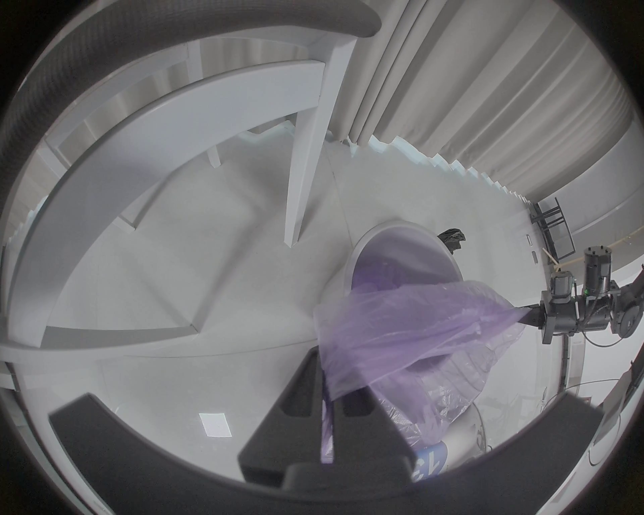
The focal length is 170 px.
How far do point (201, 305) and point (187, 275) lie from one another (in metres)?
0.09

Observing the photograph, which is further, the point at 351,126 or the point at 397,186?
the point at 397,186

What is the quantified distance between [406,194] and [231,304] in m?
0.71

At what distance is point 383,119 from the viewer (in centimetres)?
57.2

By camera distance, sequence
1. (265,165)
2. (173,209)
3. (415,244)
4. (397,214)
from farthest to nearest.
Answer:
(397,214), (265,165), (173,209), (415,244)

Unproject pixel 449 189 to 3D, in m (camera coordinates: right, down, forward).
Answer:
(0.659, -0.358, 0.738)

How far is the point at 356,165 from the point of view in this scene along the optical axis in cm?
60.9

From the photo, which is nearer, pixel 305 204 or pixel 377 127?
pixel 305 204

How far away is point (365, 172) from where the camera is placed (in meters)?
0.61

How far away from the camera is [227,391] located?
1.017ft

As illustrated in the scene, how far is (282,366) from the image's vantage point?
359mm

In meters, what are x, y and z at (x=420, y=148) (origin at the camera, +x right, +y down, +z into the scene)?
(0.483, -0.544, 0.698)

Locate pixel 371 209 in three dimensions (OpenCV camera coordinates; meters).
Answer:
(0.165, -0.166, 0.558)

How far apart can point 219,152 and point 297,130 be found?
0.52 metres

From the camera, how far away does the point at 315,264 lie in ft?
1.49

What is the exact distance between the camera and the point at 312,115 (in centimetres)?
13.4

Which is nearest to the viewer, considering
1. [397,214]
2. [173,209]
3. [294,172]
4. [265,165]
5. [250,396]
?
[294,172]

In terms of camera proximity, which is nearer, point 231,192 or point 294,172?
point 294,172

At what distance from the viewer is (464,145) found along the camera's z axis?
62.8 cm

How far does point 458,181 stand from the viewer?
0.80 metres

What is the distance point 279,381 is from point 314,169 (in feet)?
1.43

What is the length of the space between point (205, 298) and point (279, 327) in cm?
19.2

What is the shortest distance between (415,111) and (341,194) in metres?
0.56
